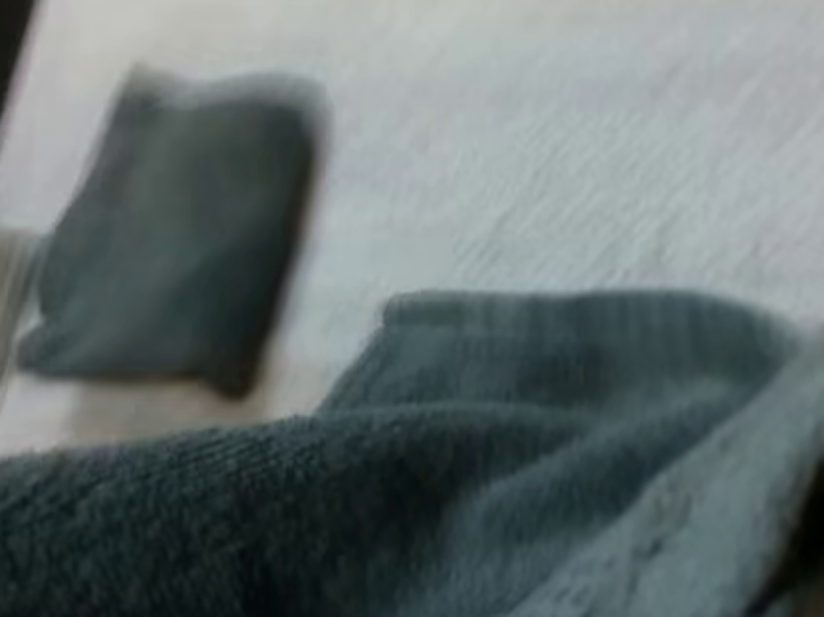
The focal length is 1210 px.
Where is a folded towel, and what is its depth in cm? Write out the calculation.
Position in the image: (173, 233)
Edge pixels: (140, 381), (208, 83)
Size in pixels = √((208 - 140)² + (381 - 83)²) = 306 px
Real size ≈ 13.5 cm
Depth = focal length · real size / size in pixels = 1210 · 13.5 / 306 = 53.4 cm
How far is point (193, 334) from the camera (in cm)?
50.1
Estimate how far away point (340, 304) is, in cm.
48.1
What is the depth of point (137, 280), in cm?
52.5
